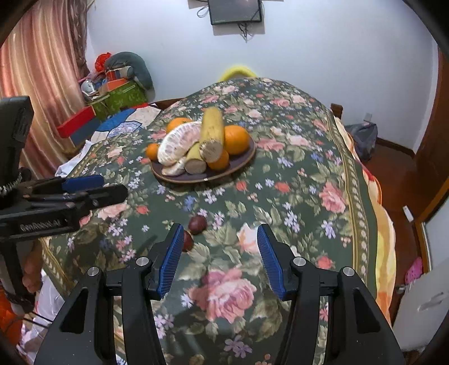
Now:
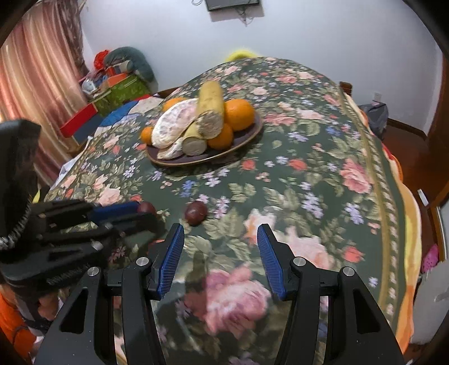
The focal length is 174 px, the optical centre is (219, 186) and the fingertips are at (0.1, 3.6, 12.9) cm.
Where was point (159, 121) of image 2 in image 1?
[165, 140]
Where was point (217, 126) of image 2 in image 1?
[217, 152]
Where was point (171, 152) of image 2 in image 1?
[175, 170]
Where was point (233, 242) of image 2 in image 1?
[228, 248]
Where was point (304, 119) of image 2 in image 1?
[292, 145]
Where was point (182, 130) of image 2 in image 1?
[185, 151]
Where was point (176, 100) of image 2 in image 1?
[179, 121]
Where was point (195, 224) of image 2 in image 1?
[196, 233]
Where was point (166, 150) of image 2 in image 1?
[170, 168]
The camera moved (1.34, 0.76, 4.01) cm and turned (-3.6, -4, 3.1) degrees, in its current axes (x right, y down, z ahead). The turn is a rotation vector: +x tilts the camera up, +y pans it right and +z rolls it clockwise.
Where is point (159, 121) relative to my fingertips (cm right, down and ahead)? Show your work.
Match in image 1: (165, 140)
Lens distortion: too large to triangulate
Estimated depth ≈ 23.7 cm
Right of the camera ≈ -8.9 cm
Down from the camera ≈ -9.6 cm
From the fingertips = (right, down, depth) - fingertips = (-8.9, -9.6, 23.7) - (0.1, 3.6, 12.9) = (-9.0, -13.2, 10.8) cm
Between the fingers? no
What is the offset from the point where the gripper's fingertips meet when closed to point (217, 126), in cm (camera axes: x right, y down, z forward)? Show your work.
Match in image 1: (217, 152)
Lens distortion: too large to triangulate
Estimated depth ≈ 18.8 cm
Right of the camera ≈ -0.2 cm
Down from the camera ≈ -6.7 cm
From the fingertips = (right, down, depth) - fingertips = (-0.2, -6.7, 18.8) - (0.1, 3.6, 12.9) = (-0.3, -10.3, 5.9) cm
Between the fingers? no
